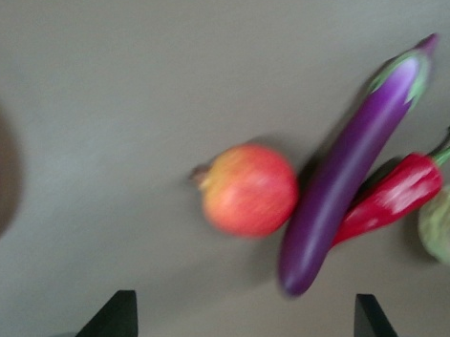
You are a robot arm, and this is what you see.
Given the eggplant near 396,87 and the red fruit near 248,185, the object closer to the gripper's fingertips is the red fruit.
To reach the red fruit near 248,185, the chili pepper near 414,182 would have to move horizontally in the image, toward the left.
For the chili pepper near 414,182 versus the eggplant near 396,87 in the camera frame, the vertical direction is down.
